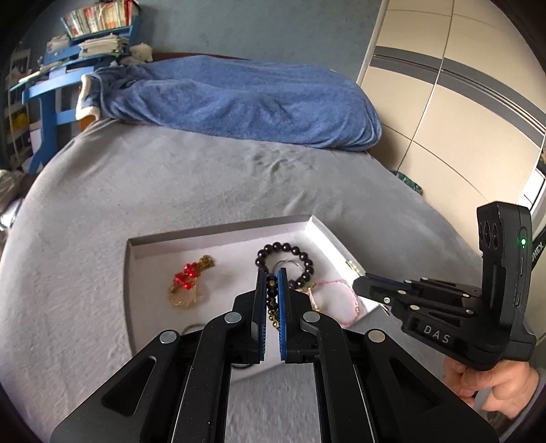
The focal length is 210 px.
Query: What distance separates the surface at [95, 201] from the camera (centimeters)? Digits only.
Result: 28.5
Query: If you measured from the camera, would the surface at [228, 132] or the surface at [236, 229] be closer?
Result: surface at [236, 229]
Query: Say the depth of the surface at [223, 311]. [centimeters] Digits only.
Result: 22.1
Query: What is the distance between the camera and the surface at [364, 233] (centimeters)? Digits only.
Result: 42.4
